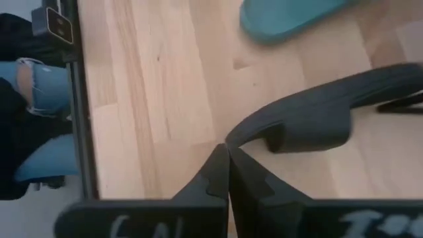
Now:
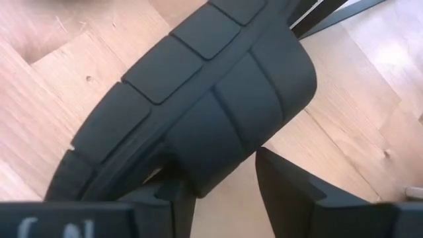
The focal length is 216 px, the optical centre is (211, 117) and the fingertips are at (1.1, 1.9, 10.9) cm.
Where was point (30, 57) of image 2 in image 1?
[236, 66]
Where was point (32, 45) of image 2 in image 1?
[239, 61]
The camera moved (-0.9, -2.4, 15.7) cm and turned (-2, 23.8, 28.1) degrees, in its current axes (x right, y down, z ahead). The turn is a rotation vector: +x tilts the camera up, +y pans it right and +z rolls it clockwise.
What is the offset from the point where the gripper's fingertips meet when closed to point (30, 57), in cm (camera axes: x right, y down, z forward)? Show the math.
Match in image 1: (236, 66)
Lens distortion: small
Corrected for the turn = (236, 66) rotated by (2, -23.8, -28.1) degrees = (116, 71)
Disparity in x = 116 - 30 = 86 px
Pixels from centre = 116 - 211 = -95 px
Depth = (focal length * move right - pixels from centre * move ahead) / disparity = (216 * (-0.9) - (-95) * 15.7) / 86 = (-194.4 - (-1491.5)) / 86 = 1297.1 / 86 = 15.1 cm
Right of the camera ≈ -12.8 cm
Down from the camera ≈ -4.3 cm
Offset = (right, down, depth) - fingertips = (-12.8, -4.3, 15.1) - (1.1, 1.9, 10.9) = (-13.9, -6.2, 4.2) cm
If I closed now, would that point be between the fingertips? no
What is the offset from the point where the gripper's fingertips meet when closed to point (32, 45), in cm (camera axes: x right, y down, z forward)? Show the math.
Match in image 1: (239, 61)
Lens distortion: small
Corrected for the turn = (239, 61) rotated by (2, -23.8, -28.1) degrees = (116, 65)
Disparity in x = 116 - 32 = 84 px
Pixels from centre = 116 - 211 = -95 px
Depth = (focal length * move right - pixels from centre * move ahead) / disparity = (216 * (-0.9) - (-95) * 15.7) / 84 = (-194.4 - (-1491.5)) / 84 = 1297.1 / 84 = 15.4 cm
Right of the camera ≈ -12.9 cm
Down from the camera ≈ -5.2 cm
Offset = (right, down, depth) - fingertips = (-12.9, -5.2, 15.4) - (1.1, 1.9, 10.9) = (-14.0, -7.1, 4.5) cm
If I closed now, would that point be between the fingertips? no
